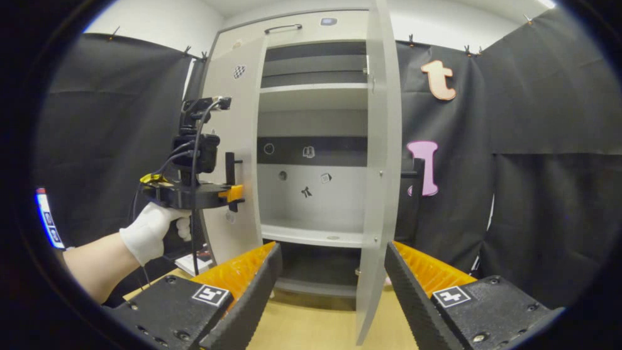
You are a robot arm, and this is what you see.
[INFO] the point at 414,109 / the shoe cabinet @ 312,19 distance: 0.709 m.
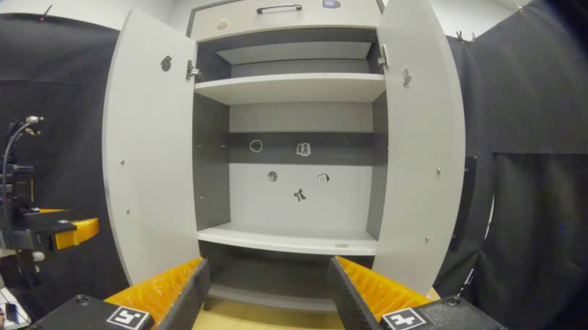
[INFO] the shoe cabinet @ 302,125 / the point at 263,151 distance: 0.176 m.
